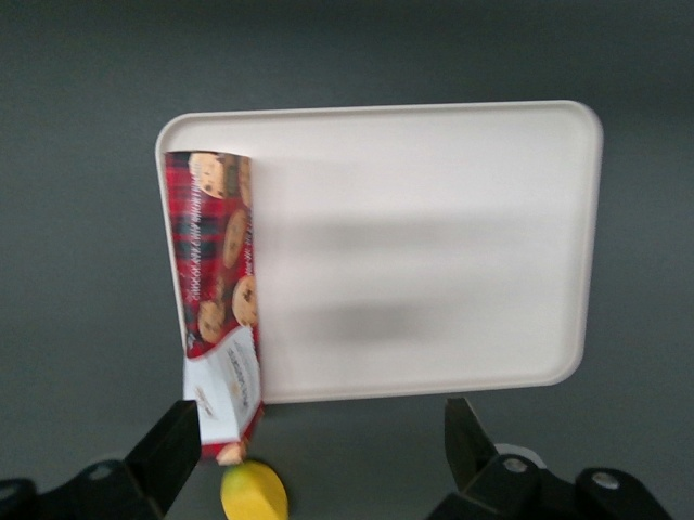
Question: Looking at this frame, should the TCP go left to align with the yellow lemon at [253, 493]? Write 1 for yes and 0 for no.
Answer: 1

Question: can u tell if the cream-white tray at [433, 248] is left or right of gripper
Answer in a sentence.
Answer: Compared with the jaws, the cream-white tray at [433, 248] is off to the right.

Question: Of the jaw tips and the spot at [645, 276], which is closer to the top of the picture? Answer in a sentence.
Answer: The spot at [645, 276] is nearer the top of the picture than the jaw tips.

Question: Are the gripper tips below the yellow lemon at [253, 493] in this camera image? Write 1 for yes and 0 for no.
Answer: 0.

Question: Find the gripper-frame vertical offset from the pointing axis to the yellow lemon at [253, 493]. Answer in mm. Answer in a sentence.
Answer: The TCP, moving up or down in the tool frame to center on the yellow lemon at [253, 493], needs to go 204 mm down.

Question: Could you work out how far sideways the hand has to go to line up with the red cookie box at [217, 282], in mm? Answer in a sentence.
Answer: The left/right gap between the gripper fingers and the red cookie box at [217, 282] measures 84 mm to the left.

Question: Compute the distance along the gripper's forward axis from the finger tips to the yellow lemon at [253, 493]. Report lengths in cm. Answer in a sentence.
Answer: For the fingertips to be even with the yellow lemon at [253, 493], the arm must advance 20.8 cm.

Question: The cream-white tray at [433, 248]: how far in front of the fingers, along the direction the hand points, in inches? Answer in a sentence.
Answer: The forward offset of the cream-white tray at [433, 248] from the gripper's fingertips along the gripper's pointing direction is 8.9 in.

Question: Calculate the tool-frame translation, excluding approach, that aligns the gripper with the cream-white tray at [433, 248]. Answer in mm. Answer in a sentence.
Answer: The sideways and vertical offset from the gripper's axis to the cream-white tray at [433, 248] is 89 mm to the right and 31 mm up.

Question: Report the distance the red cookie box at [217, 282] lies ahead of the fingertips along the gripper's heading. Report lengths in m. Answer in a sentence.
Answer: Counting only the direction the gripper points, the red cookie box at [217, 282] is ahead of the jaw tips by 0.147 m.

